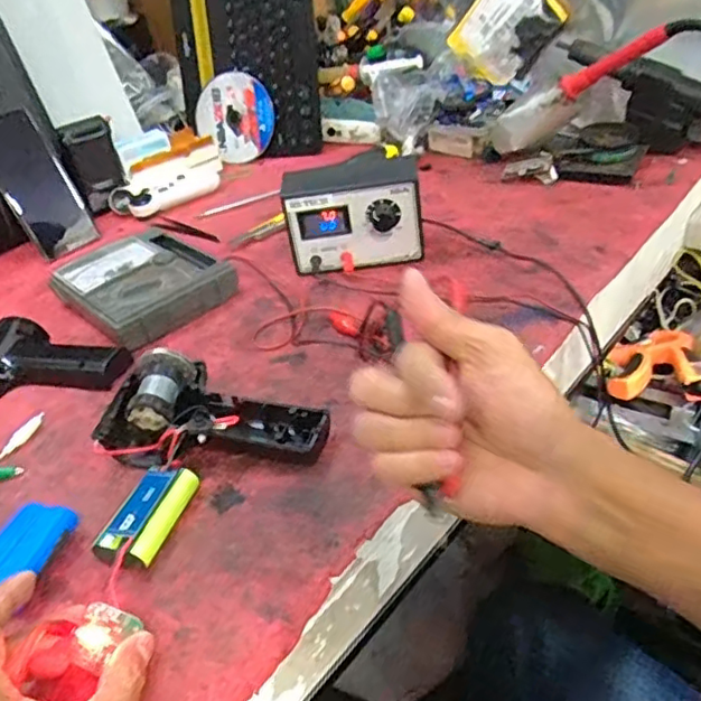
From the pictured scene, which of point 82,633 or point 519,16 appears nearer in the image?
point 82,633

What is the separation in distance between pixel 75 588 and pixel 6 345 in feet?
0.86

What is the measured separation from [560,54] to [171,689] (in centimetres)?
74.5

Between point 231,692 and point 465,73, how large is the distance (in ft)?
2.56

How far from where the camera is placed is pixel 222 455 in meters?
0.46

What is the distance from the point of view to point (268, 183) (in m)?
0.81

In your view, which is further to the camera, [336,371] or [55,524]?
[336,371]

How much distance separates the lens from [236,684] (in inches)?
13.06

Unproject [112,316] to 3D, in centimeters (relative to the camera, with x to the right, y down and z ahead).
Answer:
(-19.9, -2.9, 56.5)

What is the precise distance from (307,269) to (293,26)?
37.3cm

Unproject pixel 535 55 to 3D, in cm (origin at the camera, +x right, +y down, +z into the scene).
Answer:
(21.9, -34.9, 79.8)

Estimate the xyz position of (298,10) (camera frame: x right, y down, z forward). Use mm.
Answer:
(-63, -412, 819)

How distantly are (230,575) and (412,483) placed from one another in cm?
13.2

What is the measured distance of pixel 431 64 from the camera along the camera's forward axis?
865mm

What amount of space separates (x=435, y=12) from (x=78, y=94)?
471mm

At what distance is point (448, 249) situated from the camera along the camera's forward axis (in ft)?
2.06

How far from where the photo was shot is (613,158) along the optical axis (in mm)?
718

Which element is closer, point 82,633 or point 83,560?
point 82,633

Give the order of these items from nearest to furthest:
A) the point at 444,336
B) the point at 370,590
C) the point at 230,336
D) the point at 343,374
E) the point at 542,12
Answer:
1. the point at 444,336
2. the point at 370,590
3. the point at 343,374
4. the point at 230,336
5. the point at 542,12

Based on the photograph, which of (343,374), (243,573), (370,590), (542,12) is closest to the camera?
(243,573)

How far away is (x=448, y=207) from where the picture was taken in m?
0.71

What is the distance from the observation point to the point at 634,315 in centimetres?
74.6

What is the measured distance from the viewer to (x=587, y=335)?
538mm
